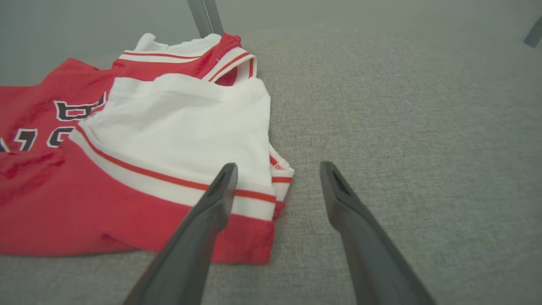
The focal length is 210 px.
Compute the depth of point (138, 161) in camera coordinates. Depth: 5.6 in.
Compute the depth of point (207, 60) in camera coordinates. Depth: 8.4 in.
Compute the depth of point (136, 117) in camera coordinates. Depth: 6.3 in.
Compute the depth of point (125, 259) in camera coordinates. Depth: 4.6 in.
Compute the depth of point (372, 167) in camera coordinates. Depth: 5.2 in.
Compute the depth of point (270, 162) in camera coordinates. Depth: 5.4 in.
